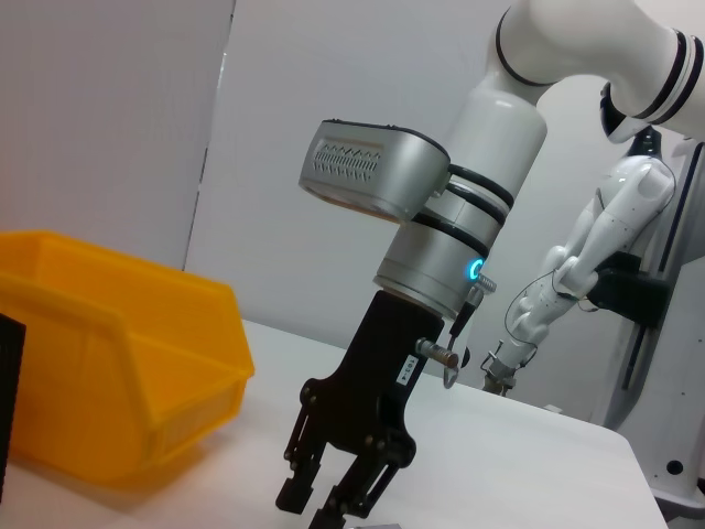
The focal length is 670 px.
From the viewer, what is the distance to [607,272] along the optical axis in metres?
1.960

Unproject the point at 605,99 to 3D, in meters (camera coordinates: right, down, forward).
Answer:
(0.792, -0.512, 2.067)

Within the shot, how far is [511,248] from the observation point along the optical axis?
2497 millimetres

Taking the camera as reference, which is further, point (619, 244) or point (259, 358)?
point (619, 244)

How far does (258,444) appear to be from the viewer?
1.787 ft

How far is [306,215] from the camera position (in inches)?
35.44

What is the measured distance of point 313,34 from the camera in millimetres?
865

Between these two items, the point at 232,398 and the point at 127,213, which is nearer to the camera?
the point at 232,398

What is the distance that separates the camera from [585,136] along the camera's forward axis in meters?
2.383

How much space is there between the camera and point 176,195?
0.867 m

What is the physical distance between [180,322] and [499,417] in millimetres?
389

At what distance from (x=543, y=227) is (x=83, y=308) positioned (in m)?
2.241

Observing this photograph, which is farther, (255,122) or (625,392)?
(625,392)

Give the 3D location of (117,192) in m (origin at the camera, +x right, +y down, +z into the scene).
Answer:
(-0.247, -0.081, 0.733)

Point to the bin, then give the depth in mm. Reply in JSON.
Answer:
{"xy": [121, 363], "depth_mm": 406}

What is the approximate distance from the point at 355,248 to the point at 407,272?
0.489 meters

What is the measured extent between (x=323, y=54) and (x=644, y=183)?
1.265m

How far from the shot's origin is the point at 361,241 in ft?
2.924
